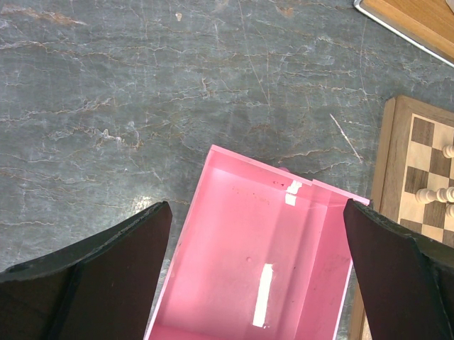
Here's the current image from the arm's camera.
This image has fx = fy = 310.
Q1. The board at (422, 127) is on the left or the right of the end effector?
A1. My answer: right.

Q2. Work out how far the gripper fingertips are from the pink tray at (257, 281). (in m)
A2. Roughly 0.188 m.

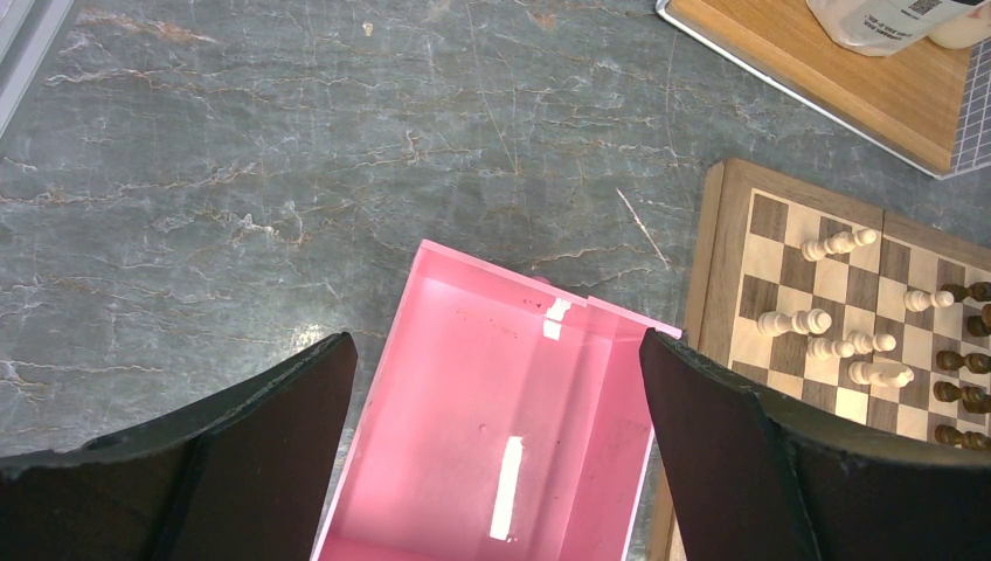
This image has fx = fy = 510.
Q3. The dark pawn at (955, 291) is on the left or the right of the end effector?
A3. My answer: right.

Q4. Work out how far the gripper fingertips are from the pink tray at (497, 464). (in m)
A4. Roughly 0.188 m.

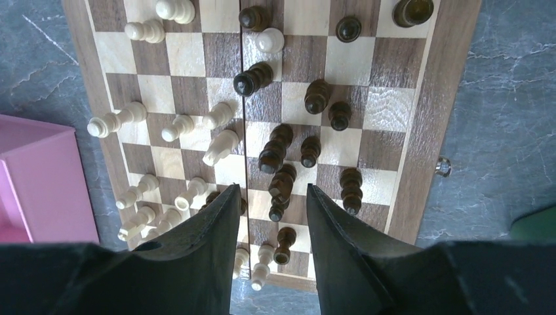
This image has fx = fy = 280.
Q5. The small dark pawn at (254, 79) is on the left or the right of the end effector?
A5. My answer: left.

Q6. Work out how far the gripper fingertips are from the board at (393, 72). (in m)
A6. Roughly 0.112 m.

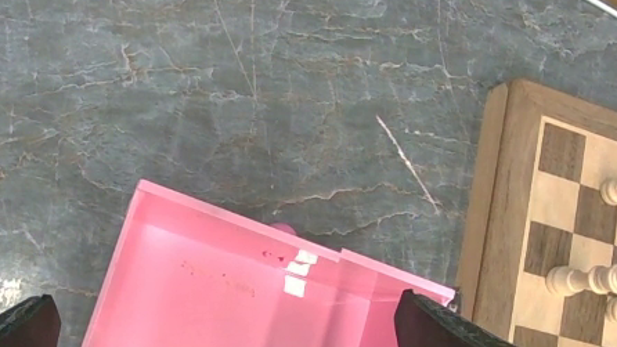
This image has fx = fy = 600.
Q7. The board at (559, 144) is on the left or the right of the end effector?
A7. My answer: right.

